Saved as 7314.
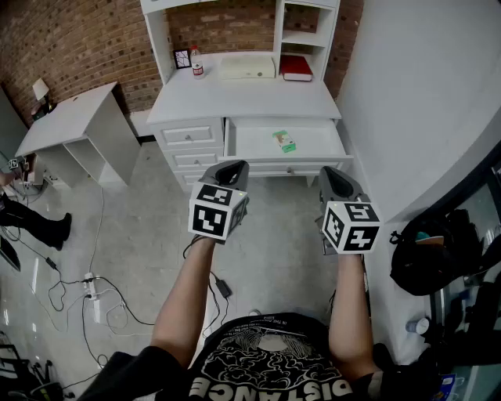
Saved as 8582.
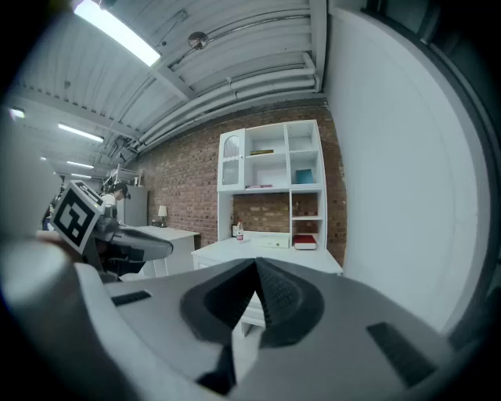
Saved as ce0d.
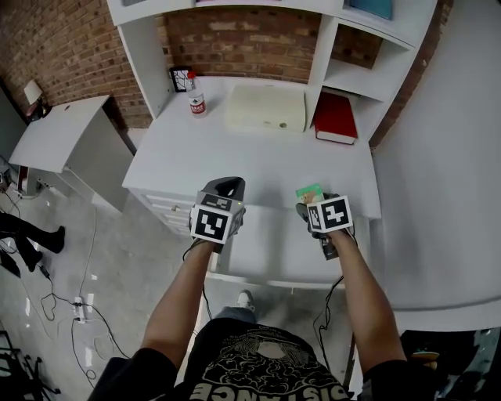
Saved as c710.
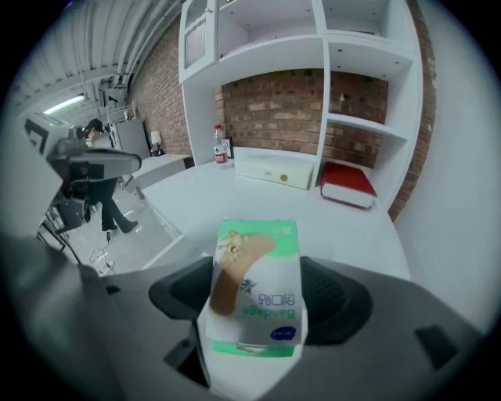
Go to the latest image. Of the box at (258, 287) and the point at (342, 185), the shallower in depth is the box at (258, 287).
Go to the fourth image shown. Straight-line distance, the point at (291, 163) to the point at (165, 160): 140.0 cm.
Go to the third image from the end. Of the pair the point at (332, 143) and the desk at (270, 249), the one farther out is the point at (332, 143).
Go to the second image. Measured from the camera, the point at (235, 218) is 144.1 cm away.
